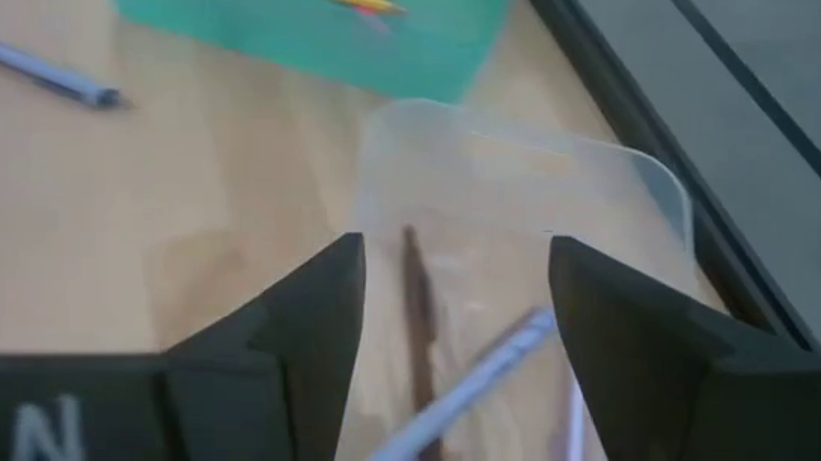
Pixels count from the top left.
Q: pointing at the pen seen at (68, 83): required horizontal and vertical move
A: Left by 20.9 centimeters, up by 1.3 centimeters.
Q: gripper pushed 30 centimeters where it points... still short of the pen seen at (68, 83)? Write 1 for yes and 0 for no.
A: 0
